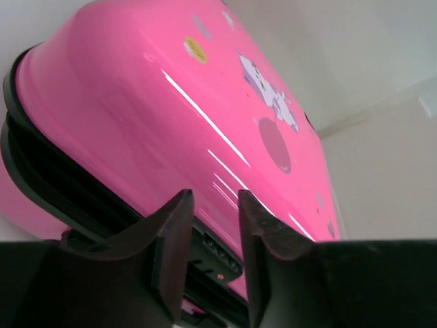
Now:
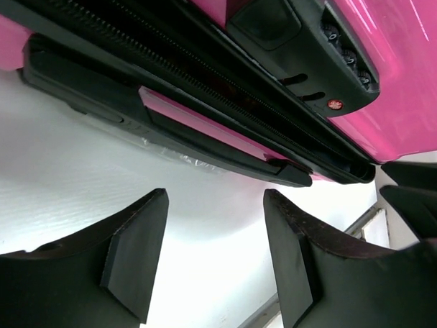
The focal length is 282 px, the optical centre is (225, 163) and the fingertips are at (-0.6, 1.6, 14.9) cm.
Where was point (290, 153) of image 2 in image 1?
[206, 309]
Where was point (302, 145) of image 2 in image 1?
[213, 303]
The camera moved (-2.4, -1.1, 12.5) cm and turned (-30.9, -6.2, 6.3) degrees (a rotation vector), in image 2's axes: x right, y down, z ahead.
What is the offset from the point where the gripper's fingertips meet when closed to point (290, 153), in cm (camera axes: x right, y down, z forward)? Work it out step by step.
In image 1: (206, 309)
Lens distortion: small
Corrected for the turn = (206, 309) rotated by (30.9, 6.2, -6.3) degrees = (244, 145)
Parallax in x = 244 - 290 = -46 px
Pixels from centre = 244 - 225 = 19 px
Depth = (focal length · move right - pixels from centre · move ahead) / parallax = (282 · (-2.4) - 19 · 12.5) / (-46) = (-676.8 - 237.5) / (-46) = -914.3 / (-46) = 19.9 cm
Right of the camera = (x - centre x) · depth / focal length = (290 - 225) · 19.9 / 282 = 4.6 cm
Down from the camera = (y - centre y) · depth / focal length = (153 - 163) · 19.9 / 282 = -0.7 cm
From the fingertips = (right, down, depth) - fingertips = (4.6, -0.7, 19.9) - (-0.6, 1.6, 14.9) = (5.2, -2.3, 5.0) cm
Is that point where the fingertips would close? no
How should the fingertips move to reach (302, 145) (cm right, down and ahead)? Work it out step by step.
In image 1: (213, 303)
Lens distortion: small
Corrected for the turn = (213, 303) rotated by (30.9, 6.2, -6.3) degrees = (250, 140)
Parallax in x = 250 - 302 = -52 px
Pixels from centre = 250 - 225 = 25 px
Depth = (focal length · move right - pixels from centre · move ahead) / parallax = (282 · (-2.4) - 25 · 12.5) / (-52) = (-676.8 - 312.5) / (-52) = -989.3 / (-52) = 19.0 cm
Right of the camera = (x - centre x) · depth / focal length = (302 - 225) · 19.0 / 282 = 5.2 cm
Down from the camera = (y - centre y) · depth / focal length = (145 - 163) · 19.0 / 282 = -1.2 cm
From the fingertips = (right, down, depth) - fingertips = (5.2, -1.2, 19.0) - (-0.6, 1.6, 14.9) = (5.8, -2.8, 4.1) cm
Is that point where the fingertips would close? no
